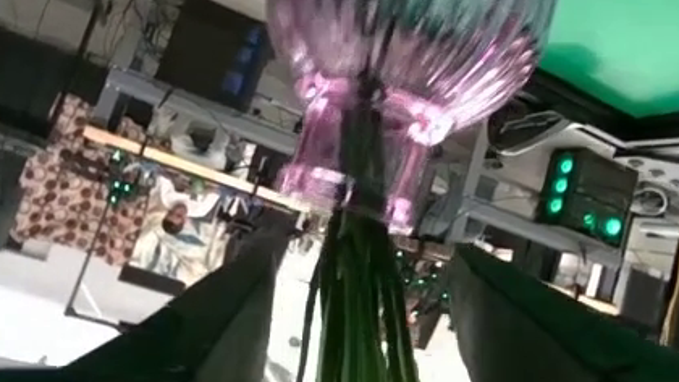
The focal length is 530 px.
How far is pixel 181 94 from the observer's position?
250.6cm

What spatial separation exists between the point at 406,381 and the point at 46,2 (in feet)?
10.352

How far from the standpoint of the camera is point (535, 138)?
340 mm

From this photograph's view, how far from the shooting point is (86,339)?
3.755 metres

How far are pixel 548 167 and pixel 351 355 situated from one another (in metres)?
3.473

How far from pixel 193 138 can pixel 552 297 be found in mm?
3371

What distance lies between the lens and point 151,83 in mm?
2501

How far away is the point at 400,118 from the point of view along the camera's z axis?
0.105 metres

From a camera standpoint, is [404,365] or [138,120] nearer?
[404,365]

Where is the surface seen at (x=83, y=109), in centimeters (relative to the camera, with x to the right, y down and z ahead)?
(-136.0, -43.3, 269.9)

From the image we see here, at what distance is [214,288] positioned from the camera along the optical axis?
0.263 feet

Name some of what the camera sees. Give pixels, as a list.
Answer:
- small ribbed pink glass vase [421, 20]

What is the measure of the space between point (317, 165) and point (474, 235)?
10.953 ft

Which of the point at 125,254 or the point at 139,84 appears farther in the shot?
the point at 125,254

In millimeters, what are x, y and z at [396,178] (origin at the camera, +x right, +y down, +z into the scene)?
(11, -3, 104)

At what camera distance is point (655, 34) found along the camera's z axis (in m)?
0.240

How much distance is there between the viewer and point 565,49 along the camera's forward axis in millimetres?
277

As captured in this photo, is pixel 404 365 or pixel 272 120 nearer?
pixel 404 365
